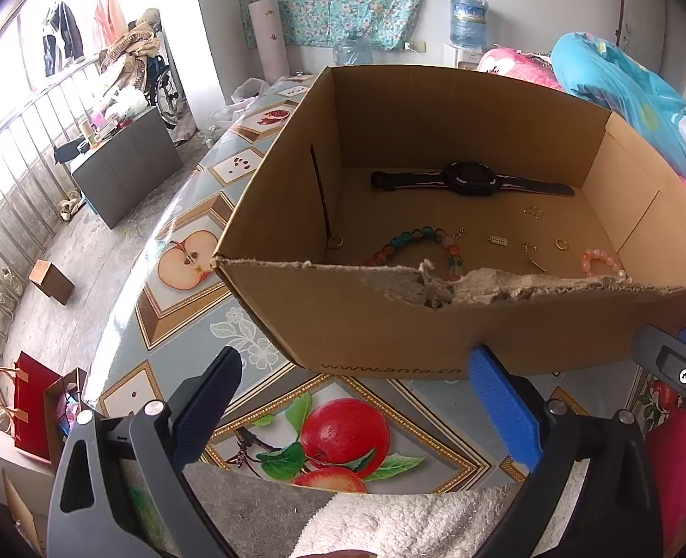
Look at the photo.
Question: Range to pixel (x=351, y=228)?
A. 9.2 in B. 5.1 in C. 16.8 in
Answer: A.

Question: Estimate the camera's range to pixel (x=544, y=341).
A. 7.8 in B. 3.8 in
Answer: B.

Question: Report the depth value at pixel (x=463, y=169).
A. 6.9 in B. 9.7 in C. 13.7 in D. 19.2 in
Answer: B.

